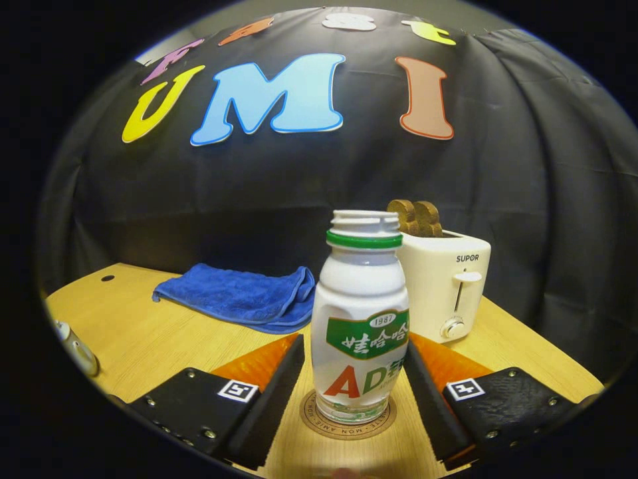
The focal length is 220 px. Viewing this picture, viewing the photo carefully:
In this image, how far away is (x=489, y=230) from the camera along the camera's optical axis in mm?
397

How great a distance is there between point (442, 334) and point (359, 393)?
173 millimetres

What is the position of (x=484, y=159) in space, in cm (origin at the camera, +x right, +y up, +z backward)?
(40.0, 23.5, -37.4)

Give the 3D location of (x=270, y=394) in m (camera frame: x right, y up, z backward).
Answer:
(-0.026, -0.078, -0.069)

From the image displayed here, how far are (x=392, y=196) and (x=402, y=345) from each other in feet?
1.215

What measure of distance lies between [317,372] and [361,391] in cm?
3.0

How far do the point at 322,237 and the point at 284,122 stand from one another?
0.934 feet

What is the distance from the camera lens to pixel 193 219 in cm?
43.0

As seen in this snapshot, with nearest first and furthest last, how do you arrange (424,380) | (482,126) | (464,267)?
(424,380)
(464,267)
(482,126)

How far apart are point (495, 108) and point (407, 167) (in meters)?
0.387

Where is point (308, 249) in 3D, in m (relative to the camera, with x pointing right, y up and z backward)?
(-0.022, -0.022, -0.437)

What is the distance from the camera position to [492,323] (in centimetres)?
24.0

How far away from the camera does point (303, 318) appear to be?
1.035ft

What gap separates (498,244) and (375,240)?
519 mm

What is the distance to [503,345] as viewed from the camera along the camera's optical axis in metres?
0.179

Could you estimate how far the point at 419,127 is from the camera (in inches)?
14.70

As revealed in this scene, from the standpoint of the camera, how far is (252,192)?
0.407m

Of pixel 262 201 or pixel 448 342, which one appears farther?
pixel 262 201

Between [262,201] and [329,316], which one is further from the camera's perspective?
[262,201]

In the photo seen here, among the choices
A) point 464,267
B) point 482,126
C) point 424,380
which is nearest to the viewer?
point 424,380

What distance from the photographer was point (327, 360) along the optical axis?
9.3 cm

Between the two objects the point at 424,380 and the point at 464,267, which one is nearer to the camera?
the point at 424,380

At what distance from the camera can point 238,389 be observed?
6.6 centimetres
